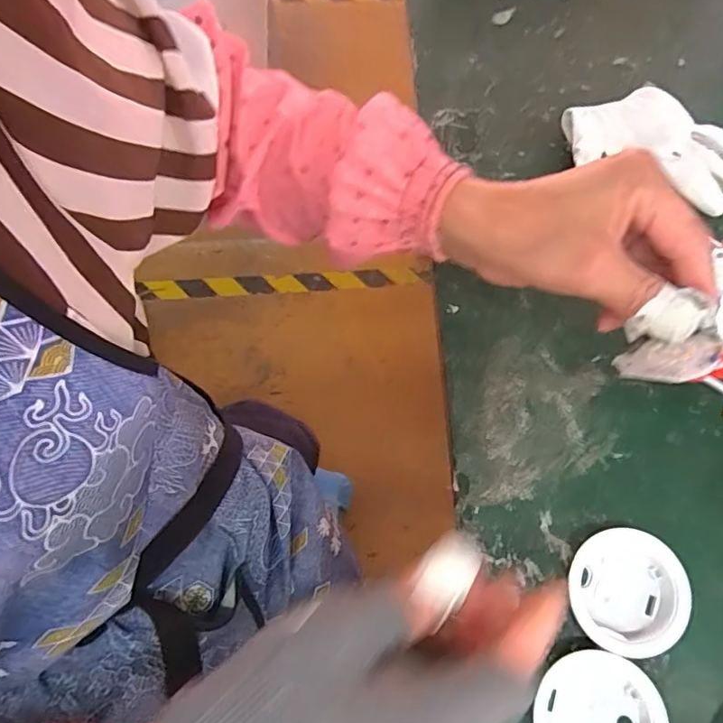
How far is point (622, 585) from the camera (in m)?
0.32
